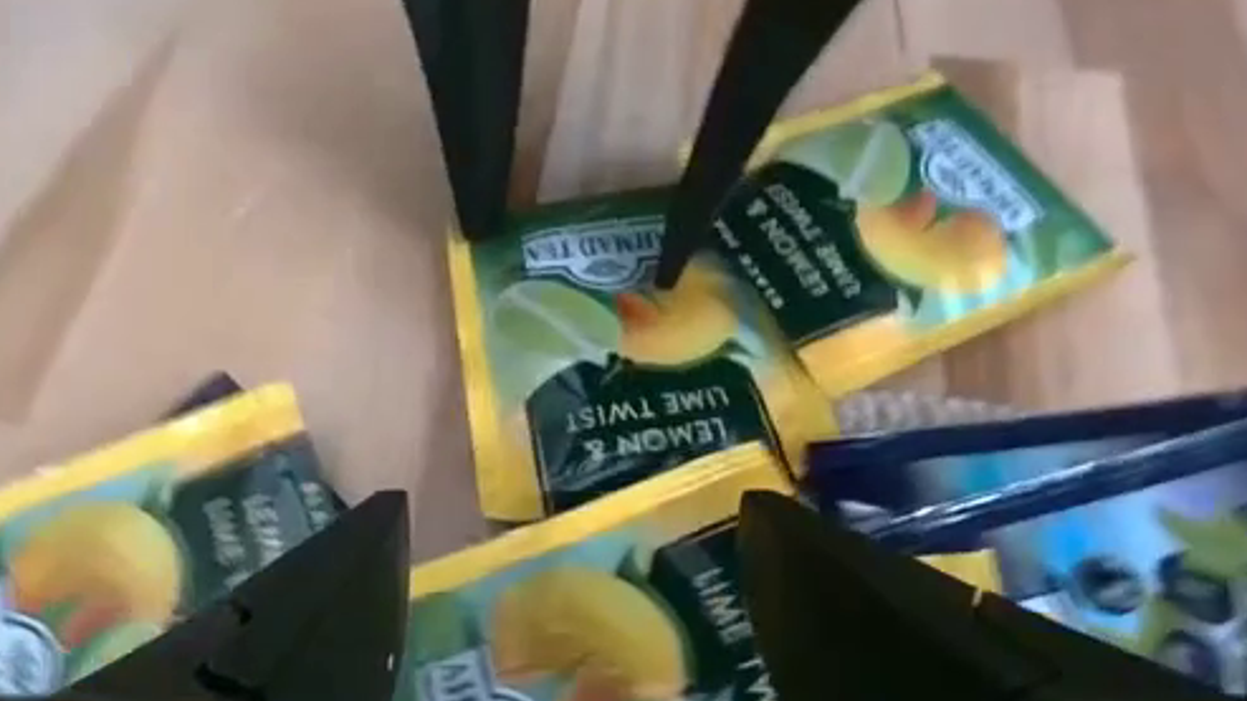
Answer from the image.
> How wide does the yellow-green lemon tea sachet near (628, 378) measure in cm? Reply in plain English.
The yellow-green lemon tea sachet near (628, 378) has a width of 6.2 centimeters.
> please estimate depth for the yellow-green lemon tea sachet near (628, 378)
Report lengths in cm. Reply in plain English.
The yellow-green lemon tea sachet near (628, 378) appears at a camera distance of 15.7 centimeters.
